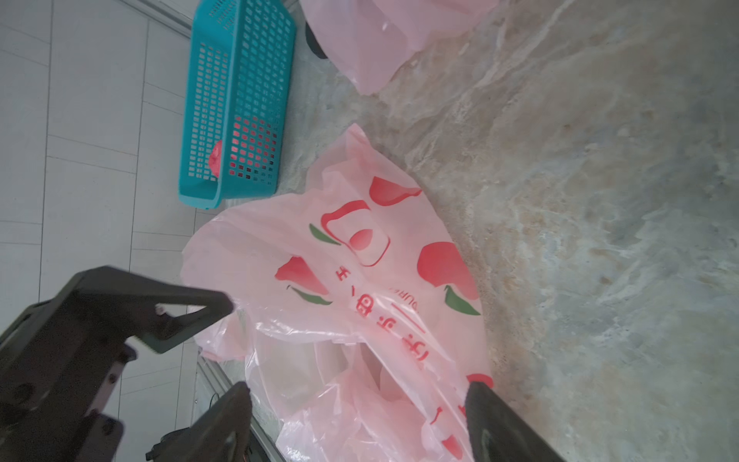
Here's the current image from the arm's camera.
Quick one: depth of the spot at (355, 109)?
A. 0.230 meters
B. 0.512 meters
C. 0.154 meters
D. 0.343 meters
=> D
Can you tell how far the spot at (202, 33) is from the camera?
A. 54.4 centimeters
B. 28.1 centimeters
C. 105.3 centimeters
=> A
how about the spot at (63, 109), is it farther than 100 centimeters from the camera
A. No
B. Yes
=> A
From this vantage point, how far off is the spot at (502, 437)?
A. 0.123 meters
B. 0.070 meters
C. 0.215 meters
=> B
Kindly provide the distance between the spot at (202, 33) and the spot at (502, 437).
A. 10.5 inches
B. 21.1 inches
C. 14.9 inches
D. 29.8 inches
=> D
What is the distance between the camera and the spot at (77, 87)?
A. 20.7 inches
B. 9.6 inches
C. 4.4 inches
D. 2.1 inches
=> A
